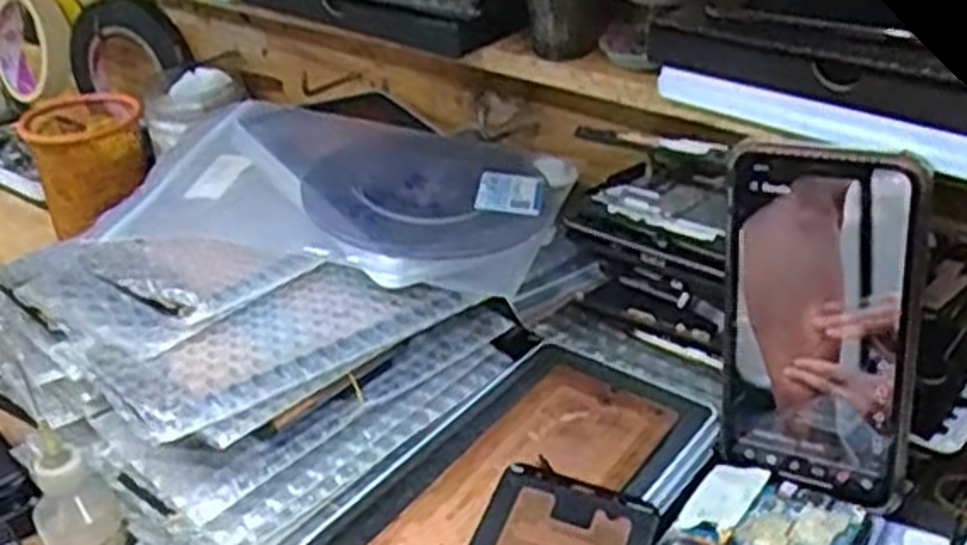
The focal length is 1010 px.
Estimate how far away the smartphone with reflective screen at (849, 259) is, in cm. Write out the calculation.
Edges: (835, 146), (808, 487)
Real span ≈ 13.9 cm
Span in pixels = sqrt((835 - 808)^2 + (487 - 146)^2) = 342 px
Depth = focal length * real span / span in pixels = 1010 * 13.9 / 342 = 41.0 cm
